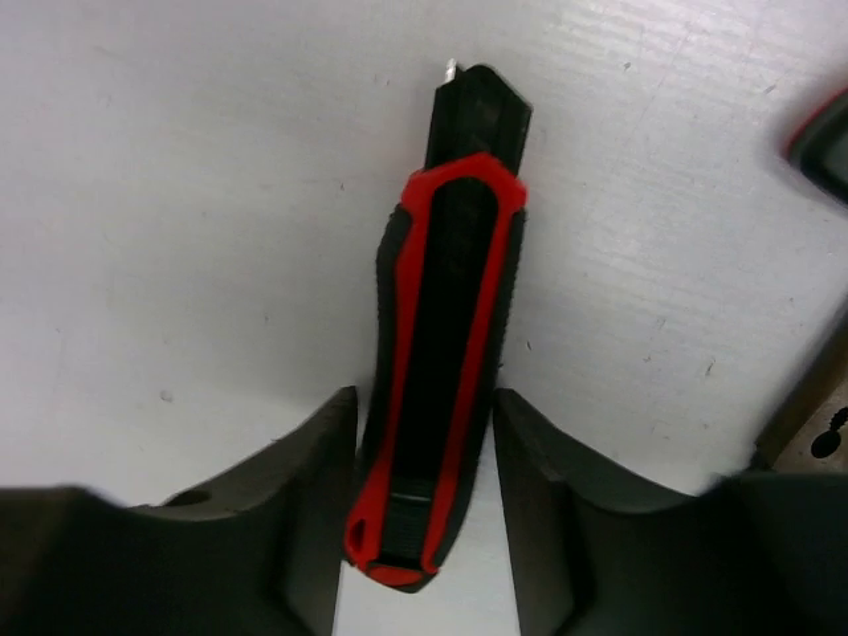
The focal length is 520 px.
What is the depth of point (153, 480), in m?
0.176
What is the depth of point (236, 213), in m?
0.130
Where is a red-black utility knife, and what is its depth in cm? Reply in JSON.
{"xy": [448, 251], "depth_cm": 11.5}
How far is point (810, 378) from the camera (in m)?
0.137
